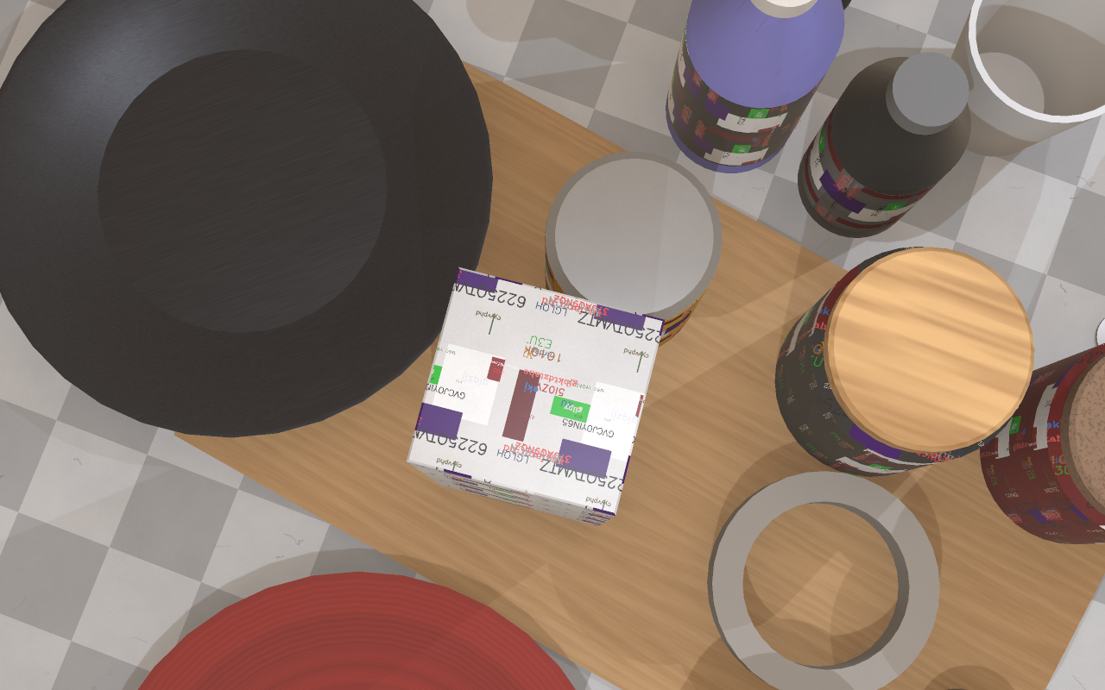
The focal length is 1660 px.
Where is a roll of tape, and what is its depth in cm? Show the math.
Position in the image: (901, 546)
Edges: (707, 580), (938, 580)
Apparent size = 938 - 707 = 231 px
True size: about 10.5 cm
Depth = focal length * true size / apparent size = 1660 * 10.5 / 231 = 75.5 cm
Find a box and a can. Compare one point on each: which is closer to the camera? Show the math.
Box: at (534, 397), depth: about 59.3 cm
Can: at (634, 237), depth: about 68.9 cm
Depths: 59.3 < 68.9
Closer: box
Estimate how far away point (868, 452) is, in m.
0.682
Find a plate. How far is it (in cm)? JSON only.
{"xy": [237, 203], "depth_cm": 79.9}
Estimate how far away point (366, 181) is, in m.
0.800
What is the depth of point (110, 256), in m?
0.795
